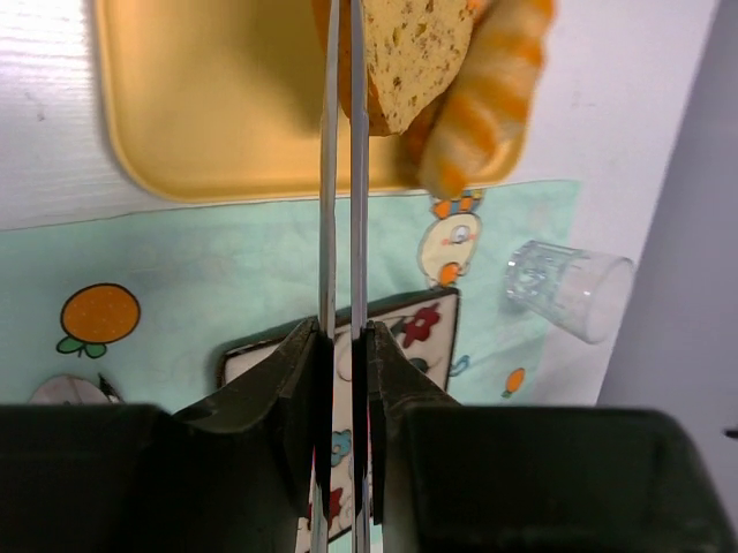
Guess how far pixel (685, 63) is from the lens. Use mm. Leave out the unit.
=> 535
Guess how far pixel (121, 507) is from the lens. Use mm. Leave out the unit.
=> 32
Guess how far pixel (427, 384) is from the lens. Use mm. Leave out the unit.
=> 92
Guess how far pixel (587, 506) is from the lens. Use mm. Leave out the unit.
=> 29
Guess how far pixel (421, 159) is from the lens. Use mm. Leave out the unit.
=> 284
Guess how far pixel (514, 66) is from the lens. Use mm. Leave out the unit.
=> 252
